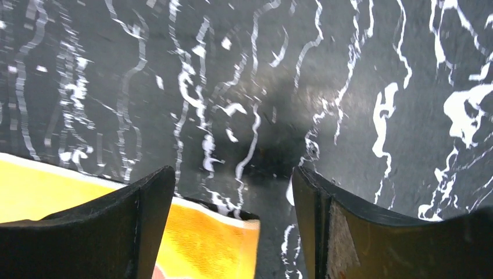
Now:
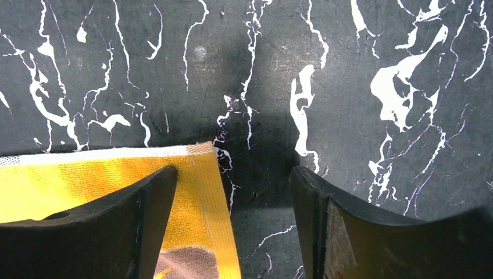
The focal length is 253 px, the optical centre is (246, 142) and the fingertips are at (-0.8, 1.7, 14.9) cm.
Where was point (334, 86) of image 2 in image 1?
[412, 103]
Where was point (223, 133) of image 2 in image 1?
[317, 129]
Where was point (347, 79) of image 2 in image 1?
[424, 98]
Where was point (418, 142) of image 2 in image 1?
[482, 158]
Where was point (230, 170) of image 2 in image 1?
[316, 159]
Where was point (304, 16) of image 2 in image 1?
[395, 46]
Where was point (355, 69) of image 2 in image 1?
[432, 91]
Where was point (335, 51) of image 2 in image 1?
[417, 75]
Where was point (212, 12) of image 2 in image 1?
[325, 38]
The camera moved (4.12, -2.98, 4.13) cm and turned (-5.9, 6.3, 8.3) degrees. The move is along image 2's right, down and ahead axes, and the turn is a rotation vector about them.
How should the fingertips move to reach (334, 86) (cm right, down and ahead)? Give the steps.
Same point in image 1: (412, 103)
Lens distortion: small
Corrected for the turn = (412, 103) rotated by (5.9, -6.3, -8.3) degrees = (370, 58)
Disparity in x = 370 - 334 = 36 px
Pixels from centre = 370 - 246 = 124 px
Depth = (focal length * move right - pixels from centre * move ahead) / disparity = (253 * 4.12 - 124 * 4.13) / 36 = (1042.36 - 512.12) / 36 = 530.24 / 36 = 14.7 cm
Right of the camera = (x - centre x) * depth / focal length = (334 - 246) * 14.7 / 253 = 5.1 cm
Down from the camera = (y - centre y) * depth / focal length = (86 - 142) * 14.7 / 253 = -3.3 cm
From the fingertips = (right, down, depth) - fingertips = (5.1, -3.3, 14.7) - (-0.8, 1.7, 14.9) = (5.9, -5.0, -0.2) cm
Between the fingers? no
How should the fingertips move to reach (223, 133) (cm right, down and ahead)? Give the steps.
Same point in image 1: (317, 129)
Lens distortion: small
Corrected for the turn = (317, 129) rotated by (5.9, -6.3, -8.3) degrees = (284, 95)
Disparity in x = 284 - 223 = 61 px
Pixels from centre = 284 - 246 = 38 px
Depth = (focal length * move right - pixels from centre * move ahead) / disparity = (253 * 4.12 - 38 * 4.13) / 61 = (1042.36 - 156.94) / 61 = 885.42 / 61 = 14.5 cm
Right of the camera = (x - centre x) * depth / focal length = (223 - 246) * 14.5 / 253 = -1.3 cm
Down from the camera = (y - centre y) * depth / focal length = (133 - 142) * 14.5 / 253 = -0.5 cm
From the fingertips = (right, down, depth) - fingertips = (-1.3, -0.5, 14.5) - (-0.8, 1.7, 14.9) = (-0.5, -2.2, -0.4) cm
Between the fingers? maybe
